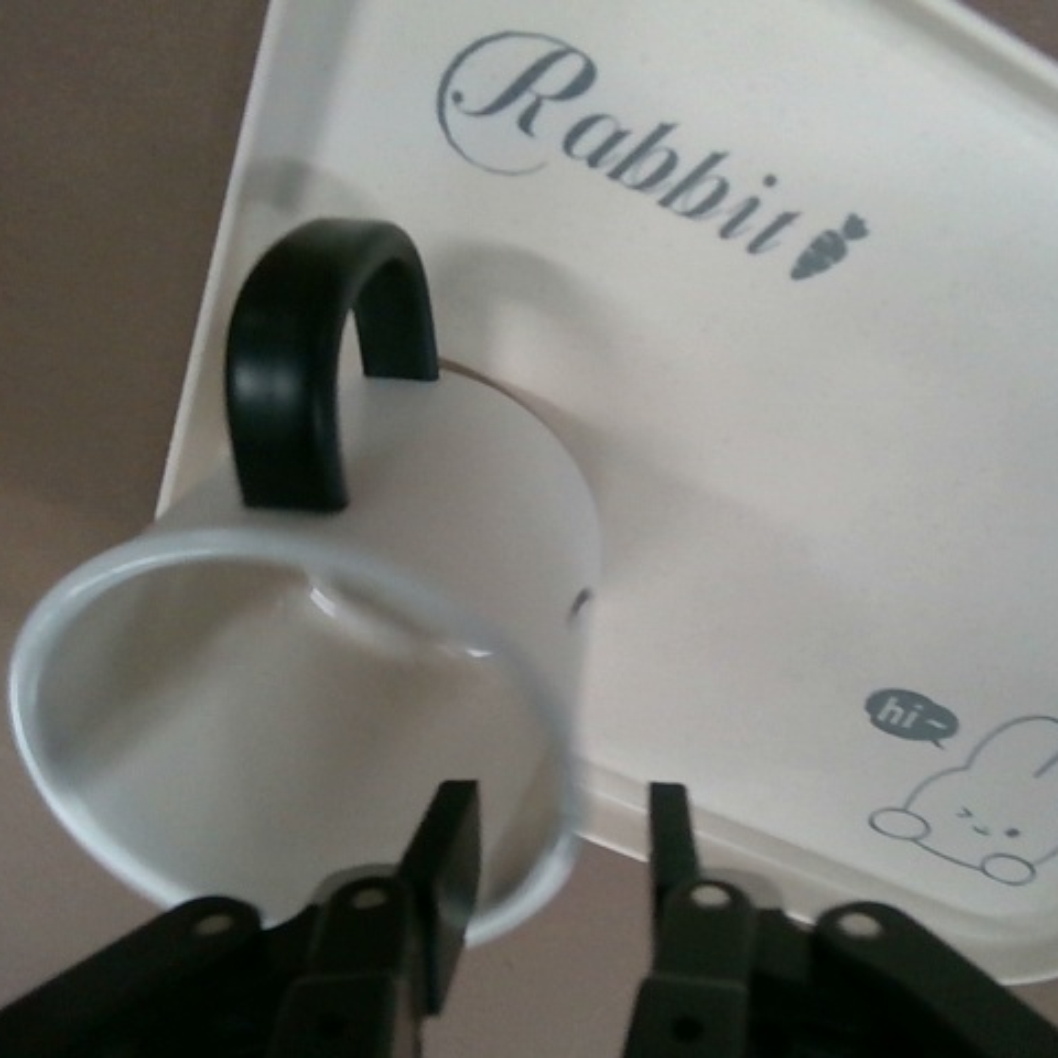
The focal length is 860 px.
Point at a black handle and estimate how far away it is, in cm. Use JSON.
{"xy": [329, 270], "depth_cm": 12.1}
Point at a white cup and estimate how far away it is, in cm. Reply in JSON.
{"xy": [338, 633], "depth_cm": 22.2}
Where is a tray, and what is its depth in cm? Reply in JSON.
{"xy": [918, 362], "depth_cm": 18.3}
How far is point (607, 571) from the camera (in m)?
0.22
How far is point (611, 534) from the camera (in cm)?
21.2
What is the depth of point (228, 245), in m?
0.17
